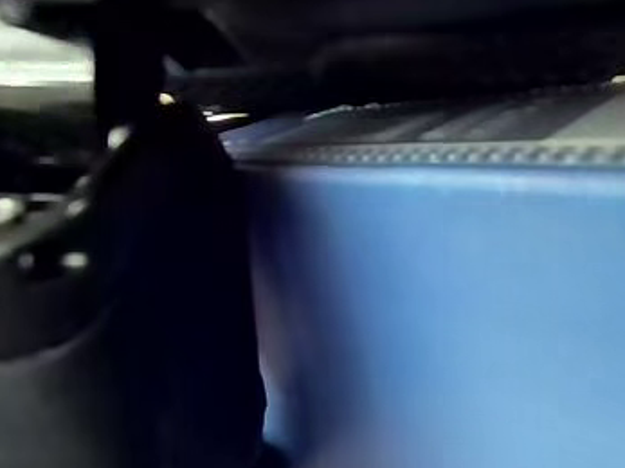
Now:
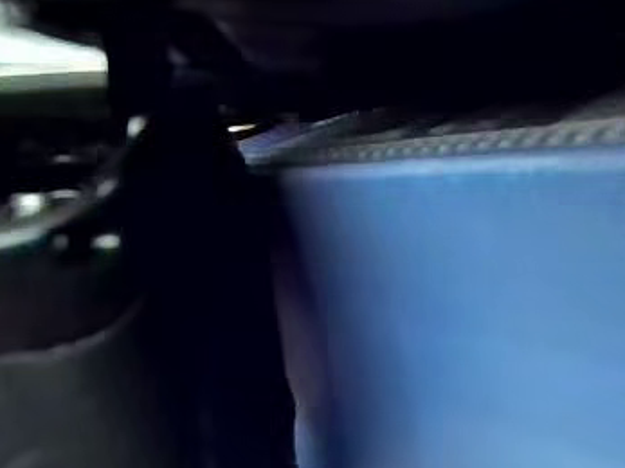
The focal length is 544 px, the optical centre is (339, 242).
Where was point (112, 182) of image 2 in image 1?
on the gripper
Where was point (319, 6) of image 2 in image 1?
on the gripper
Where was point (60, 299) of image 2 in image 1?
on the gripper
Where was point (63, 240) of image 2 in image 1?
on the gripper
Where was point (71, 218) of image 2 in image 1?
on the gripper
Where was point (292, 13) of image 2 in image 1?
on the gripper
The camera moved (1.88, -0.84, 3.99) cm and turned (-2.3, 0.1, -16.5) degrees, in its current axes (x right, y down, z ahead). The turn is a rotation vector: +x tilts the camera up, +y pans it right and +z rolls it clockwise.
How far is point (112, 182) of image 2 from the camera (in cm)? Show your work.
Same point in image 1: it moves with the camera, so can't triangulate
Estimated depth ≈ 4.5 cm
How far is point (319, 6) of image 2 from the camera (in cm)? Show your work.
Same point in image 1: it moves with the camera, so can't triangulate
Estimated depth ≈ 5.2 cm
